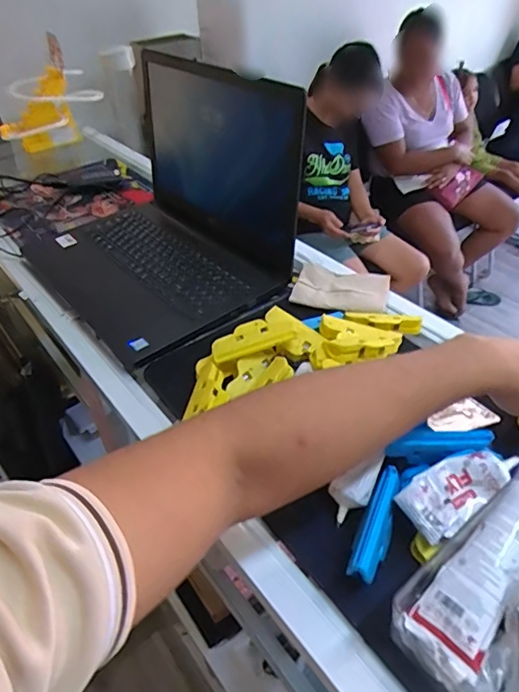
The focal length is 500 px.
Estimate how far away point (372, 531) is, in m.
0.413
